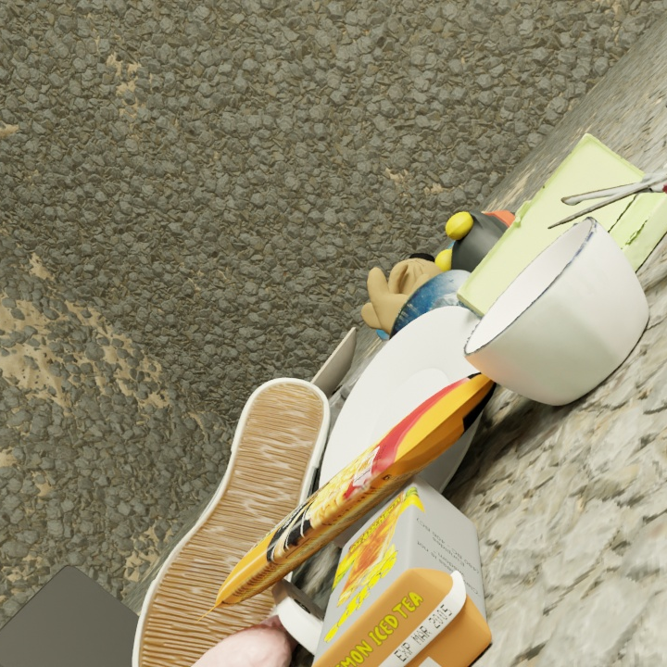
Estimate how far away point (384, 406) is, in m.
0.664
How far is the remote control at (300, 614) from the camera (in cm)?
54.0
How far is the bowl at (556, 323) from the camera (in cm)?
51.9
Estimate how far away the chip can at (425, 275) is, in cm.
118.7
